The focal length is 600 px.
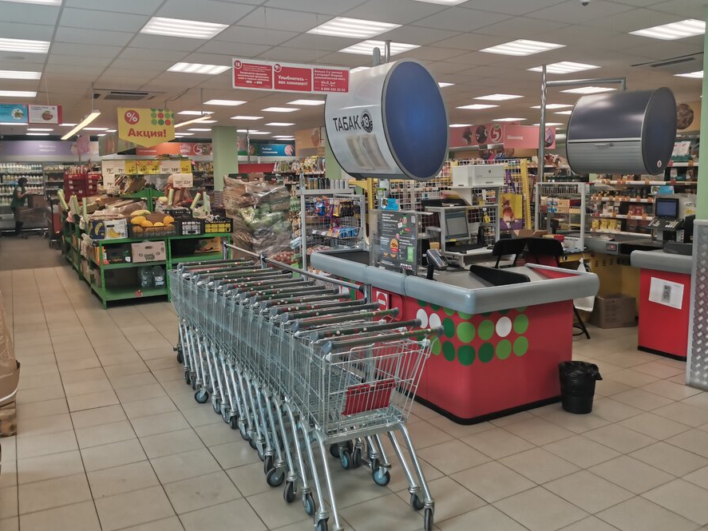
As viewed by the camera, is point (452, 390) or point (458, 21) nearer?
point (452, 390)

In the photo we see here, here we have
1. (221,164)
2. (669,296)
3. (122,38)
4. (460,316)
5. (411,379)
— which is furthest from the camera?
(221,164)

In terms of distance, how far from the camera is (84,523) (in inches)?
123

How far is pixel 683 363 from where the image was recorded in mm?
5649

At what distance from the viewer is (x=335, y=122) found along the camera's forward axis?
365 centimetres

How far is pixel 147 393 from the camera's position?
5.03m

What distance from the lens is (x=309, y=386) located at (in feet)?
9.95

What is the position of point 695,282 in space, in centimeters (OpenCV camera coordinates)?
(285, 14, 502)

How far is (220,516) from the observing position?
317cm

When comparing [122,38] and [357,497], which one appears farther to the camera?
[122,38]

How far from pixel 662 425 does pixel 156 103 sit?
11.3 metres

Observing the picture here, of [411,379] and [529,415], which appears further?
[529,415]

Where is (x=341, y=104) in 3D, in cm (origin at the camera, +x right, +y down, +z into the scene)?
(-8, -96, 358)

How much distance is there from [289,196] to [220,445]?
7221mm

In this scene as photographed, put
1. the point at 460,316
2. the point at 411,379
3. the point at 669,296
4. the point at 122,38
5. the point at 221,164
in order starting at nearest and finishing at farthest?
the point at 411,379 < the point at 460,316 < the point at 669,296 < the point at 122,38 < the point at 221,164

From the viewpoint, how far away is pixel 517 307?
4.28m

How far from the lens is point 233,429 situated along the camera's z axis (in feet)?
14.0

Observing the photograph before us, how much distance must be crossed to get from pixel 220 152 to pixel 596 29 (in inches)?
496

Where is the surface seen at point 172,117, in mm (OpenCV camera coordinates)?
(-3293, -2673, 10843)

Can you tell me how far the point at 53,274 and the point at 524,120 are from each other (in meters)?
13.2

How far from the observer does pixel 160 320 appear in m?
7.56

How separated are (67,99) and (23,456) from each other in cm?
975

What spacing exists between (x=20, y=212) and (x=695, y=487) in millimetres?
21273
